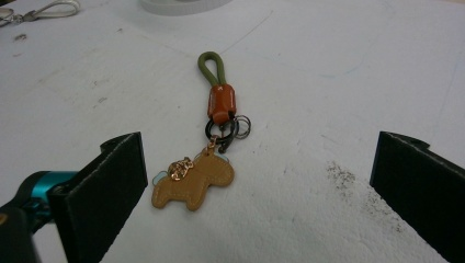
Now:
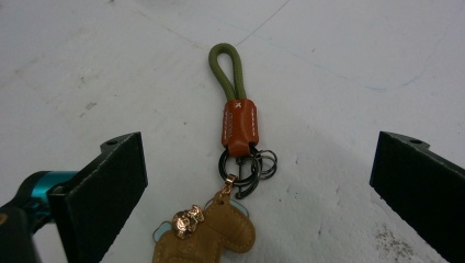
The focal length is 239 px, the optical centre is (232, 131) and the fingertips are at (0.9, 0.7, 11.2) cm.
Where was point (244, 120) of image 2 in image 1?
[224, 98]
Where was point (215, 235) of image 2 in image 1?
[202, 176]
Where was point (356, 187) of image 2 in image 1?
[313, 140]
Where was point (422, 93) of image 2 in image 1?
[361, 77]
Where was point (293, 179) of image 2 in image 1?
[264, 138]
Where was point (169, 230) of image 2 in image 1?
[165, 176]
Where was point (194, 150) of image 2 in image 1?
[186, 124]
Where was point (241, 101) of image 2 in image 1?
[222, 85]
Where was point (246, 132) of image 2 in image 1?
[226, 105]
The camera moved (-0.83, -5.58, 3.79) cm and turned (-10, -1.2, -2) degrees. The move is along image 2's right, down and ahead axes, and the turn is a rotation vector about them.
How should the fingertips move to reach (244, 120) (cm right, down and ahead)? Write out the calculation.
Match in image 1: (224, 98)
Lens distortion: small
Without the rotation = (224, 98) rotated by (10, 1.2, 2) degrees = (231, 54)
Parallax in y = 54 - 120 = -66 px
Pixels from centre = 54 - 131 = -77 px
Depth = (focal length * move down - pixels from centre * move ahead) / parallax = (239 * (-5.58) - (-77) * 3.79) / (-66) = (-1333.62 - (-291.83)) / (-66) = -1041.79 / (-66) = 15.8 cm
Right of the camera = (x - centre x) * depth / focal length = (244 - 232) * 15.8 / 239 = 0.8 cm
Down from the camera = (y - centre y) * depth / focal length = (120 - 131) * 15.8 / 239 = -0.7 cm
From the fingertips = (right, down, depth) - fingertips = (0.8, -0.7, 15.8) - (0.9, 0.7, 11.2) = (-0.1, -1.4, 4.6) cm
Is that point where the fingertips would close? no
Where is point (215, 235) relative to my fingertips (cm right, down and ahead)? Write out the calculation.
Match in image 1: (202, 176)
Lens distortion: small
Without the rotation = (202, 176) rotated by (10, 1.2, 2) degrees = (207, 133)
Parallax in y = 133 - 235 = -102 px
Pixels from centre = 133 - 131 = 2 px
Depth = (focal length * move down - pixels from centre * move ahead) / parallax = (239 * (-5.58) - 2 * 3.79) / (-102) = (-1333.62 - 7.58) / (-102) = -1341.2 / (-102) = 13.1 cm
Right of the camera = (x - centre x) * depth / focal length = (215 - 232) * 13.1 / 239 = -0.9 cm
Down from the camera = (y - centre y) * depth / focal length = (235 - 131) * 13.1 / 239 = 5.7 cm
From the fingertips = (right, down, depth) - fingertips = (-0.9, 5.7, 13.1) - (0.9, 0.7, 11.2) = (-1.8, 5.0, 1.9) cm
Is that point where the fingertips would close? no
